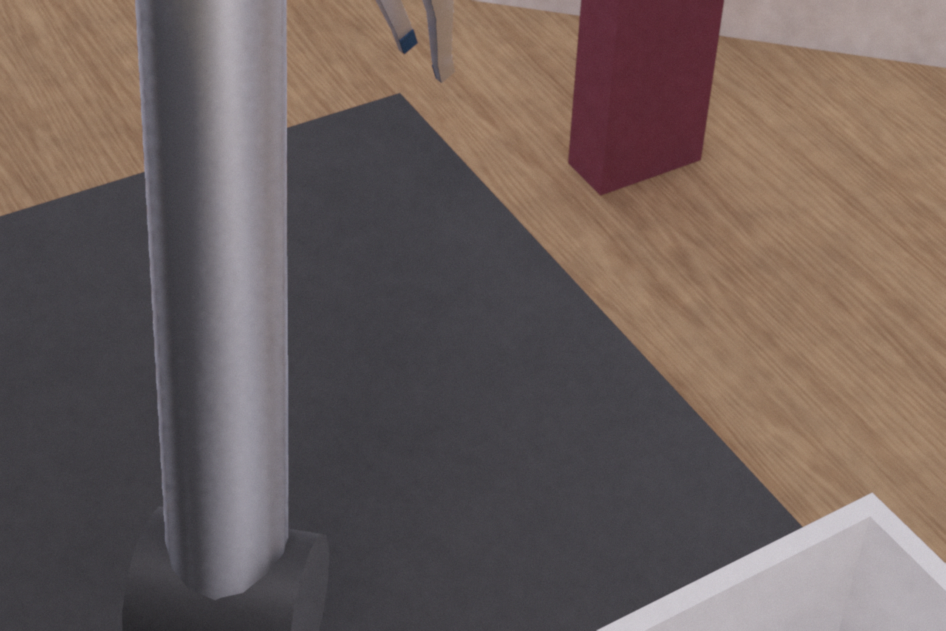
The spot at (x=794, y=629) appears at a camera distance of 3 feet.
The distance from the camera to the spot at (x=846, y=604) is 3 feet.
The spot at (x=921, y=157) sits 9 feet from the camera.
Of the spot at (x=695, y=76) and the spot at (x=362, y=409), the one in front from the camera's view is the spot at (x=362, y=409).
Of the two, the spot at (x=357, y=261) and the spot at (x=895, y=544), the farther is the spot at (x=357, y=261).
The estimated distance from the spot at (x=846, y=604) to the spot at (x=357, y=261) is 2 feet.
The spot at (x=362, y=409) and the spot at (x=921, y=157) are 6 feet apart.
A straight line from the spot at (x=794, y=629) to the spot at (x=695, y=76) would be 6 feet long.
